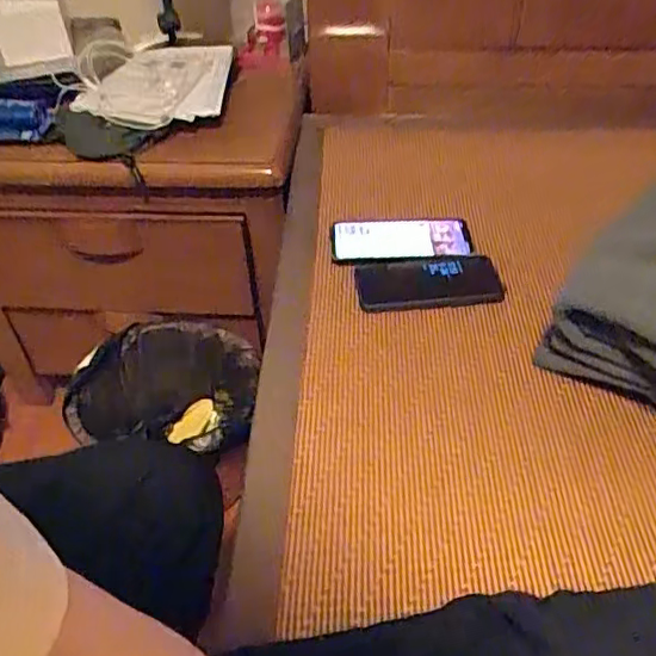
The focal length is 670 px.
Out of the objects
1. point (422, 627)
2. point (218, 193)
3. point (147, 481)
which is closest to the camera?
point (422, 627)

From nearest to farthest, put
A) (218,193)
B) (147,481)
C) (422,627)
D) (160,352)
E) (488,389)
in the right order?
(422,627) < (147,481) < (488,389) < (218,193) < (160,352)

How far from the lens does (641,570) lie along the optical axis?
492 millimetres

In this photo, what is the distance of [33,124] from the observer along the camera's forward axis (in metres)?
0.875

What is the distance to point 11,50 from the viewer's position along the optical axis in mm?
934

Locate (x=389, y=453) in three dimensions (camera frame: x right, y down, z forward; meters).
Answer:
(0.052, 0.107, 0.566)

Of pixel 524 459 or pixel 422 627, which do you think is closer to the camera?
pixel 422 627

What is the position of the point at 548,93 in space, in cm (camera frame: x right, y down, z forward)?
(34.4, -36.6, 104.1)

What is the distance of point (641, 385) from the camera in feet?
1.911

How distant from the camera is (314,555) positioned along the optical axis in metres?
0.500

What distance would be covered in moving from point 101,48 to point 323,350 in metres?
0.625

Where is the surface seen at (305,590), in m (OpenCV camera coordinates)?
(-0.016, 0.190, 0.480)

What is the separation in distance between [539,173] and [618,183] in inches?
5.64

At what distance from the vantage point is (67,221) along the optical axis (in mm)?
912

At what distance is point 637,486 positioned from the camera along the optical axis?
536 millimetres

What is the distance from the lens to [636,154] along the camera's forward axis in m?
1.136

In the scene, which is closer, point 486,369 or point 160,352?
point 486,369

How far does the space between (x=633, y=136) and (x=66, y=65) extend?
893mm

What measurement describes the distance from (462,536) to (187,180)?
1.889 feet

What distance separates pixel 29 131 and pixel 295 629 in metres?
0.704

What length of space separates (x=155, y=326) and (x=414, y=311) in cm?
48.0

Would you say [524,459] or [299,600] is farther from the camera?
[524,459]

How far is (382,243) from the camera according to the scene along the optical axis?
0.778 m
